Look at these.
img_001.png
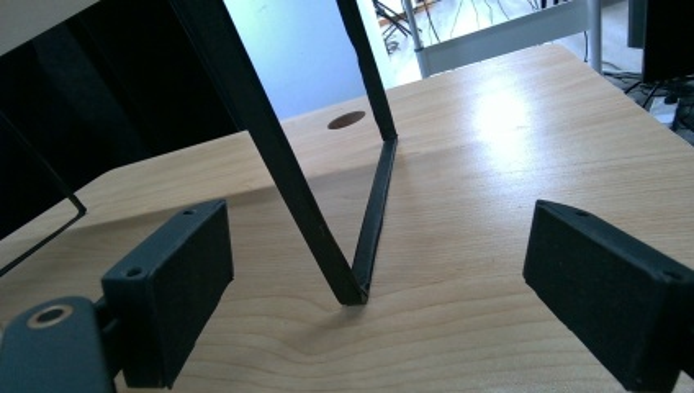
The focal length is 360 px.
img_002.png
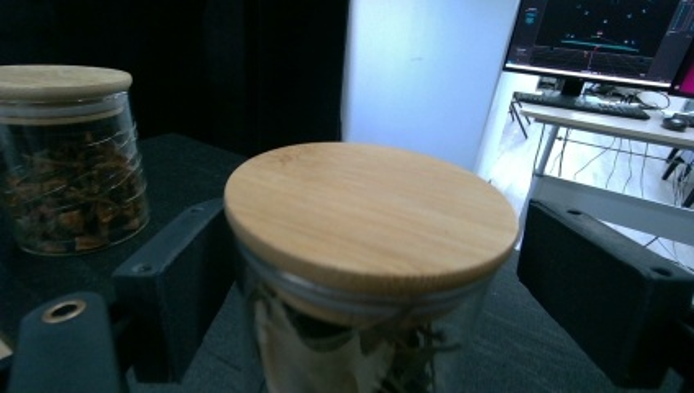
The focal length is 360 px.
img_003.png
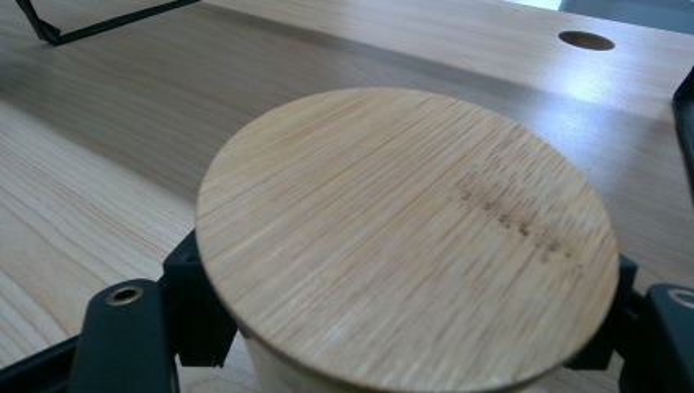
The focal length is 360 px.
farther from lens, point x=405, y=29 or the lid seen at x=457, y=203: Point x=405, y=29
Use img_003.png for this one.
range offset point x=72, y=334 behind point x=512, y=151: 5.7cm
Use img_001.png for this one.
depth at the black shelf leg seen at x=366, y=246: 21.4cm
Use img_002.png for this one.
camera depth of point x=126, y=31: 109.3cm
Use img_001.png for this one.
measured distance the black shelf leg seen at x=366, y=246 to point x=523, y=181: 10.4cm
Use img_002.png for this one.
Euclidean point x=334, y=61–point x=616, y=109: 110.5cm
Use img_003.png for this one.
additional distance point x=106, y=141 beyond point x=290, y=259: 15.3cm
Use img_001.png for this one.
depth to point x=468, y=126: 30.6cm
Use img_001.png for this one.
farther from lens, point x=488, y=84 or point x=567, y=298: Point x=488, y=84
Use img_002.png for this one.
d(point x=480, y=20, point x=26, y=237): 163.0cm
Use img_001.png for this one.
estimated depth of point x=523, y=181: 21.7cm
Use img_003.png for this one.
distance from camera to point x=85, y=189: 17.4cm
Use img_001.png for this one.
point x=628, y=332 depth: 6.5cm
